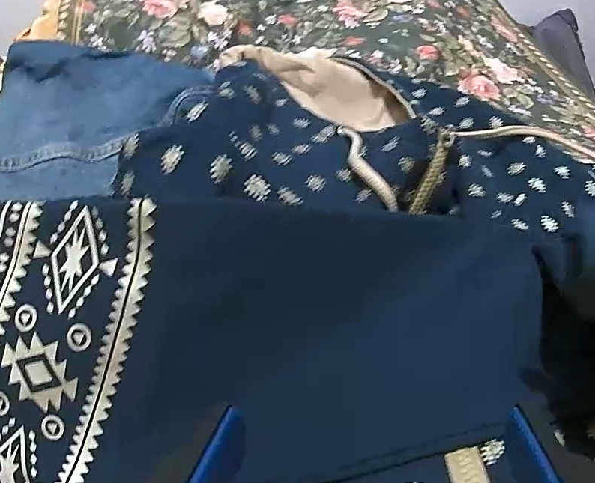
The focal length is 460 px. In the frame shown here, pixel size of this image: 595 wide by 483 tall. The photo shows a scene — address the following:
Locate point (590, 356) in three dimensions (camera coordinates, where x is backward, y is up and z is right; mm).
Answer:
(-193, -56, 147)

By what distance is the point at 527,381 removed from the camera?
0.19m

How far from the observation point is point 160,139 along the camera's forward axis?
0.20 m

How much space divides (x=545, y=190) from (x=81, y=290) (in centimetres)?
28.5

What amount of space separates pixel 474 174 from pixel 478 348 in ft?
0.42

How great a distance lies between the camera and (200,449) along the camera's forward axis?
0.09 meters

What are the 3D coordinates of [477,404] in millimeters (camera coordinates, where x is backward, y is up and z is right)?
(-181, -71, 78)

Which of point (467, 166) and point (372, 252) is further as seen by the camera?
point (467, 166)

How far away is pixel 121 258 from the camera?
196 mm

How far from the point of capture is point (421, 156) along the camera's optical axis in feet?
0.82

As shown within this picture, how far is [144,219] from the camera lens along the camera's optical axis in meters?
0.19

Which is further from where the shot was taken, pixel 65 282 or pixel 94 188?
pixel 94 188

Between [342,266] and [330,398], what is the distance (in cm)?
6.1

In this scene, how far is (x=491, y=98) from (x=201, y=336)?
43.8 cm

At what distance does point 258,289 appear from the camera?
0.659ft

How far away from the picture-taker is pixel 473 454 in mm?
163

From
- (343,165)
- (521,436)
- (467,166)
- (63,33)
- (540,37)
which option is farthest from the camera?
(540,37)
